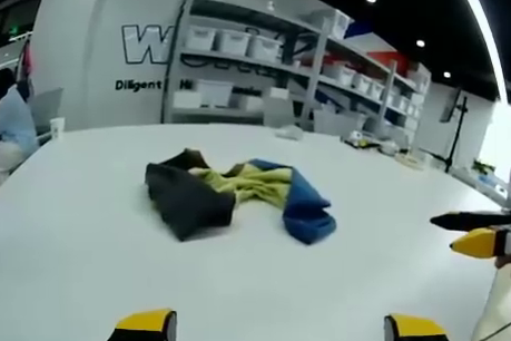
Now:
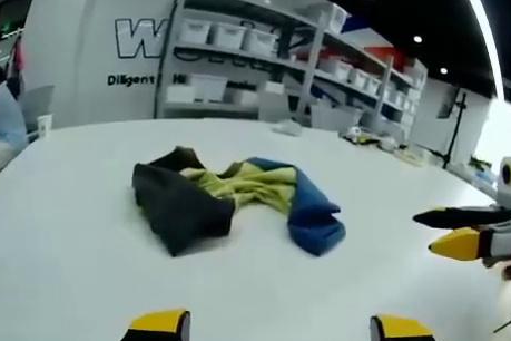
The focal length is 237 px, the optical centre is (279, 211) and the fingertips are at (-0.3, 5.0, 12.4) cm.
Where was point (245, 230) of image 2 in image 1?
[245, 222]
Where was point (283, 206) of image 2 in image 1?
[279, 202]
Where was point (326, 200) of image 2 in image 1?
[318, 195]
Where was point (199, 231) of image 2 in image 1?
[204, 221]
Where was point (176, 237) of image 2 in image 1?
[184, 226]
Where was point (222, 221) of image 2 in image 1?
[223, 213]
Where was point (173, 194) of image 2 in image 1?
[181, 189]
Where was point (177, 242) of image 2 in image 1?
[185, 229]
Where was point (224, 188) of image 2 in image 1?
[227, 186]
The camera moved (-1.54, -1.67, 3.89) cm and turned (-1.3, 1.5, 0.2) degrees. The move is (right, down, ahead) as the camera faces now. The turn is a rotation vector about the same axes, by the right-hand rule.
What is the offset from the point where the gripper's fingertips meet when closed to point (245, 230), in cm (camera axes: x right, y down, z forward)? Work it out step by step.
Same point in image 1: (245, 222)
Lens distortion: small
Corrected for the turn = (245, 222) rotated by (1.3, -1.5, -0.2) degrees = (239, 217)
Shift in y = 217 - 230 = -13 px
Pixels from centre = 217 - 211 = 6 px
Depth = (focal length * move down - pixels from centre * move ahead) / shift = (237 * (-1.67) - 6 * 3.89) / (-13) = (-395.79 - 23.34) / (-13) = -419.13 / (-13) = 32.2 cm
Right of the camera = (x - centre x) * depth / focal length = (245 - 279) * 32.2 / 237 = -4.6 cm
Down from the camera = (y - centre y) * depth / focal length = (230 - 211) * 32.2 / 237 = 2.6 cm
From the fingertips = (right, down, depth) - fingertips = (-4.6, 2.6, 32.2) - (-0.3, 5.0, 12.4) = (-4.3, -2.4, 19.8) cm
If I closed now, would that point be between the fingertips? no
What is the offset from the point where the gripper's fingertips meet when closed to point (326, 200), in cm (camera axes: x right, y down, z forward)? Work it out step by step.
Same point in image 1: (318, 195)
Lens distortion: too large to triangulate
Depth by eye: about 35.2 cm
Right of the camera: about 7.1 cm
Down from the camera: about -1.8 cm
From the fingertips = (right, down, depth) - fingertips = (7.1, -1.8, 35.2) - (-0.3, 5.0, 12.4) = (7.4, -6.8, 22.8) cm
If I closed now, would that point be between the fingertips? no
